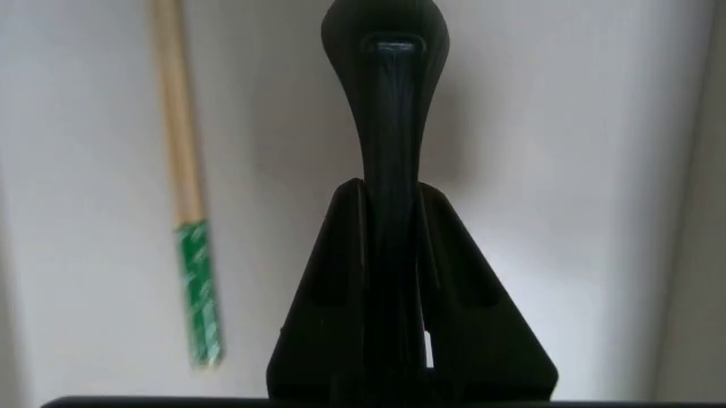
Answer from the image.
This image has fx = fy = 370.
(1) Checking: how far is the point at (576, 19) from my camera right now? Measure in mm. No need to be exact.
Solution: 137 millimetres.
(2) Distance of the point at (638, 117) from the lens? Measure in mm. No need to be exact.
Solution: 140 millimetres.
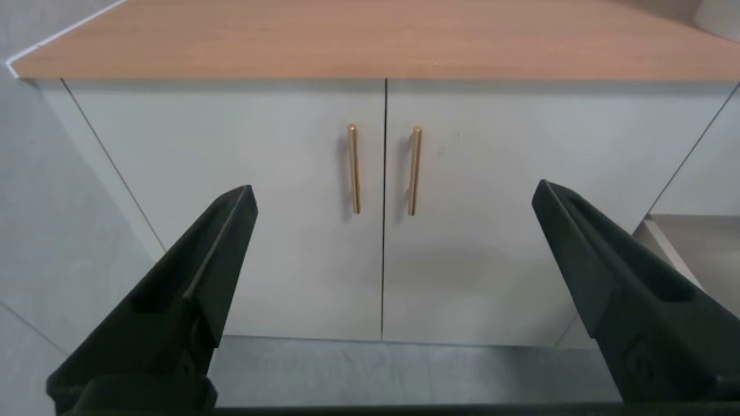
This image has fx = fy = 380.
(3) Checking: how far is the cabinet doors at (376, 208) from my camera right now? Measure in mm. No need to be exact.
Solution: 566 millimetres.
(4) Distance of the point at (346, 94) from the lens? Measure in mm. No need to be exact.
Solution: 431 millimetres.
